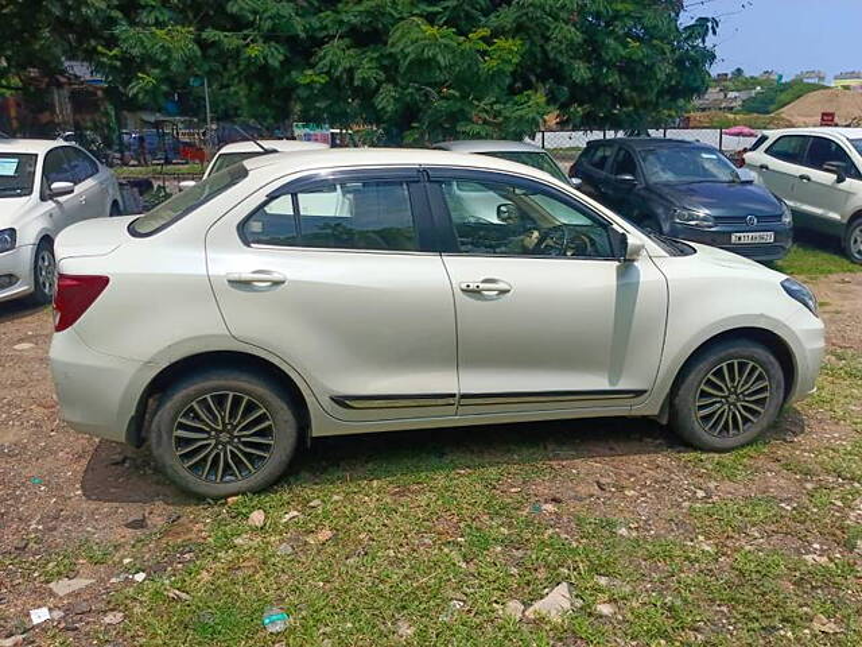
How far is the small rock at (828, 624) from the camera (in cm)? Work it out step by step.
Opposite edges: (812, 619), (841, 631)
Real span ≈ 11.8 cm
Span in the image = √((841 − 812)² + (631 − 619)²) = 31 px
Focal length ≈ 700 px
Depth = focal length × real span / span in the image = 700 × 11.8 / 31 = 266.5 cm
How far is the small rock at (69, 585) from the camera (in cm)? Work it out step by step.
Opposite edges: (52, 592), (93, 579)
Real span ≈ 17.2 cm
Span in the image = √((93 − 52)² + (592 − 579)²) = 43 px
Depth = focal length × real span / span in the image = 700 × 17.2 / 43 = 280.0 cm
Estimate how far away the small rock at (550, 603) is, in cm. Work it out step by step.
Opposite edges: (527, 618), (570, 586)
Real span ≈ 20.8 cm
Span in the image = √((570 − 527)² + (618 − 586)²) = 54 px
Depth = focal length × real span / span in the image = 700 × 20.8 / 54 = 269.6 cm
